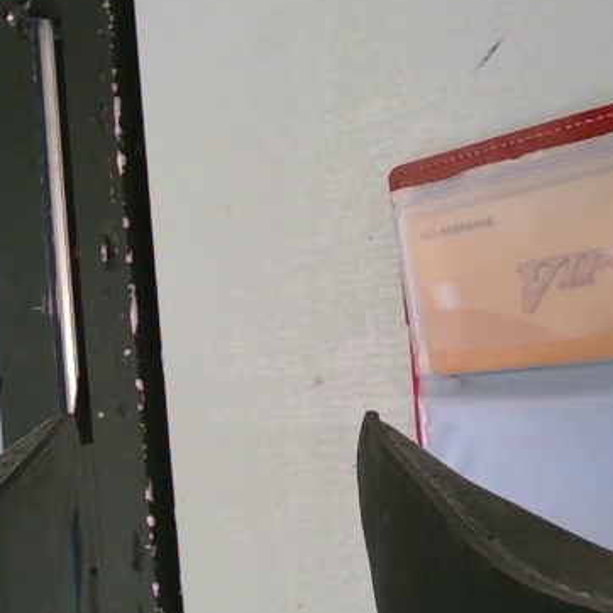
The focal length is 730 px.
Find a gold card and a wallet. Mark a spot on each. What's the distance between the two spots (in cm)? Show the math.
Gold card: pixel (563, 276), depth ~ 22.3 cm
Wallet: pixel (588, 361), depth ~ 22.1 cm
Offset in the image plane ~ 2.7 cm
Depth offset = 22.3 - 22.1 = 0.2 cm
Straight-line distance = sqrt(offset in the image plane**2 + depth offset**2) = sqrt(2.7**2 + 0.2**2) = 2.7 cm
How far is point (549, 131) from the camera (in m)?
0.23
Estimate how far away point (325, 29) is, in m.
0.29
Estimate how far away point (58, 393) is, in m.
0.40
